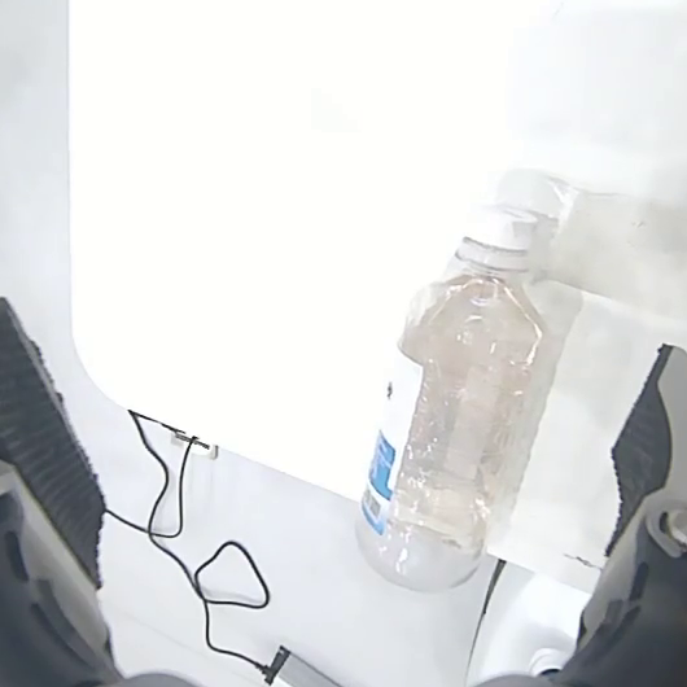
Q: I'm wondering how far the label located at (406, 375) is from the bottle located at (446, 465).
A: About 5.0cm.
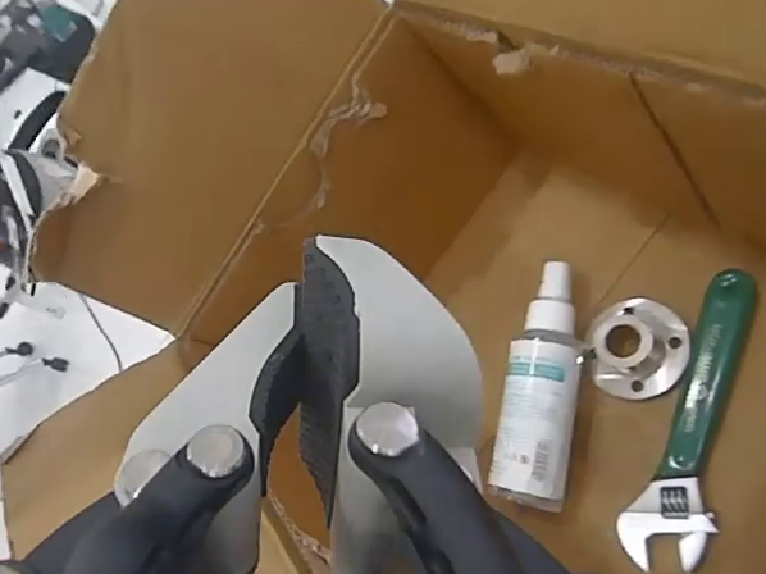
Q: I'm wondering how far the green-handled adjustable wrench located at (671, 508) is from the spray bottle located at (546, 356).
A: About 9.2cm.
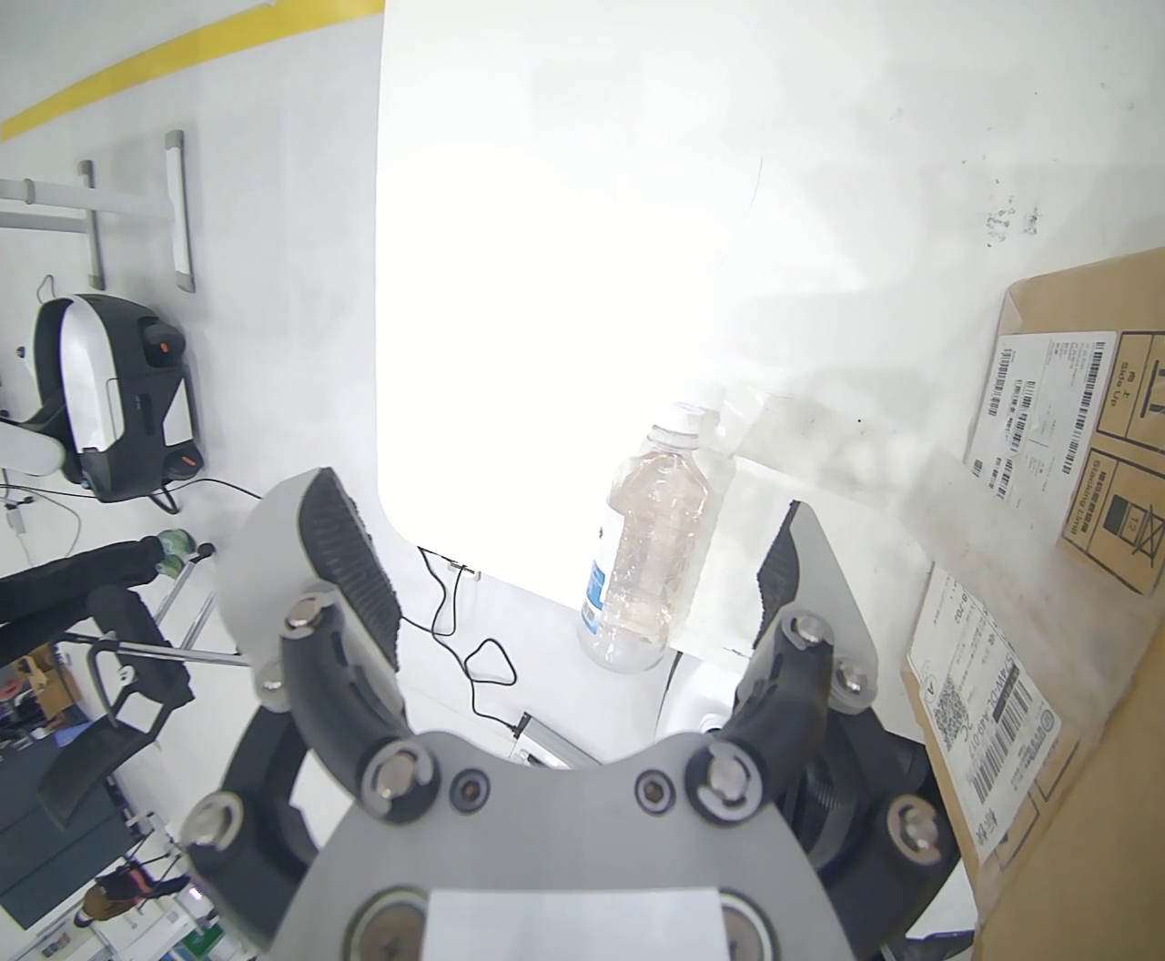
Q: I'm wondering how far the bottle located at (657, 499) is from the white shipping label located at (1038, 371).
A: About 18.5cm.
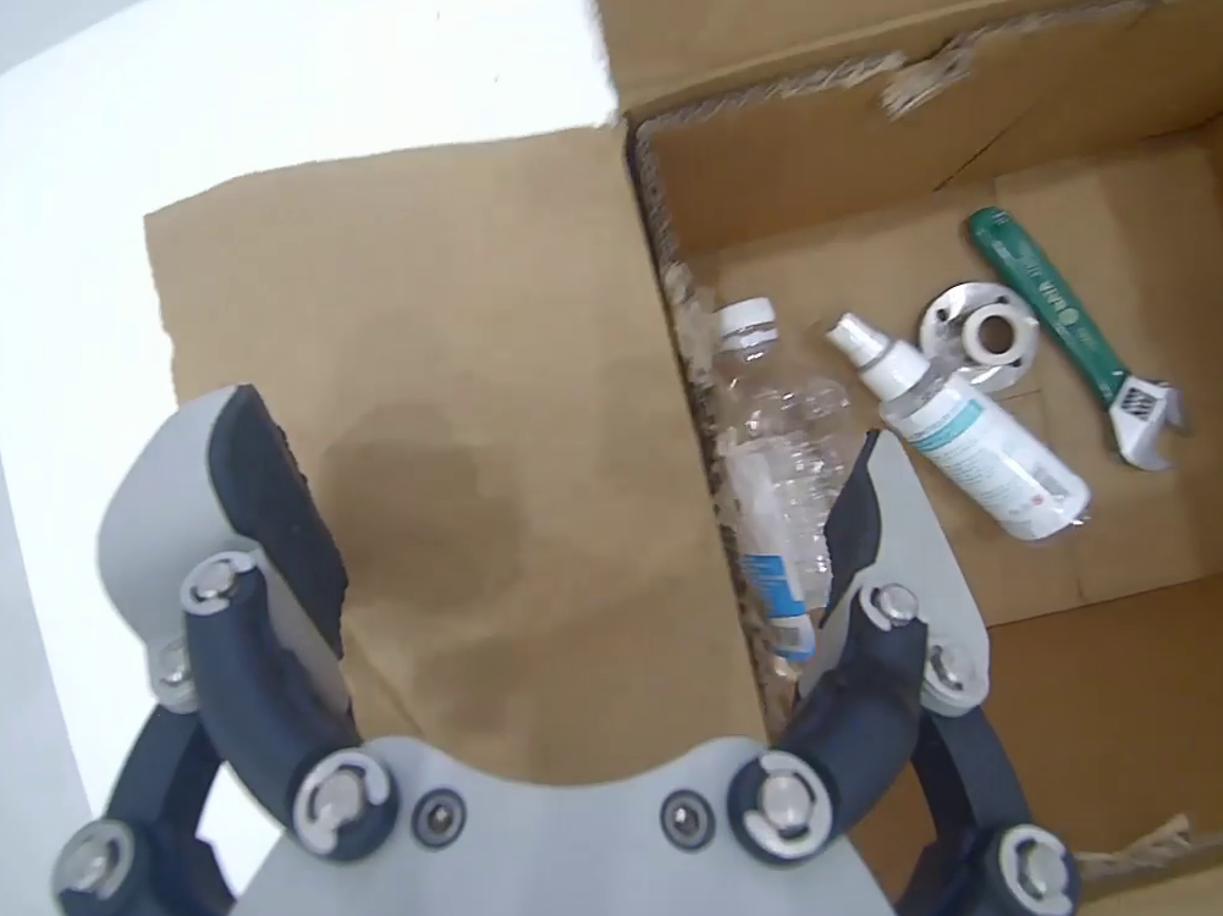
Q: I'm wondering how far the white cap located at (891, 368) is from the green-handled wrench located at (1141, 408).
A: About 13.1cm.
